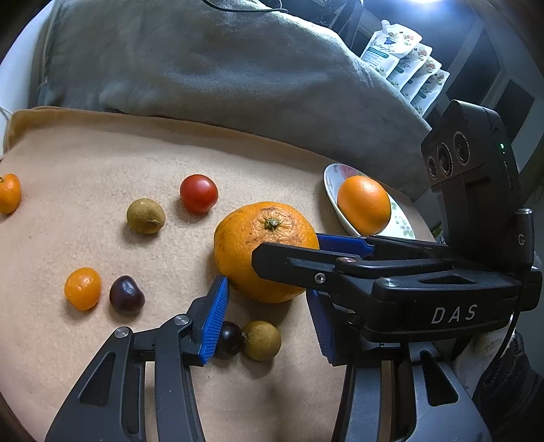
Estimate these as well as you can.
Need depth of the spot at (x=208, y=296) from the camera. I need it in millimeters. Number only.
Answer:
97
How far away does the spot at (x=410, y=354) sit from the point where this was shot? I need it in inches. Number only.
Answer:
2.1
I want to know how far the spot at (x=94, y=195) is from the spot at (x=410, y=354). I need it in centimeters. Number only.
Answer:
22.6
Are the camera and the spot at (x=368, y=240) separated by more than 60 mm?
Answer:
yes
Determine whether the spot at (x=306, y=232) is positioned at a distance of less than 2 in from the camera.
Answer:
no
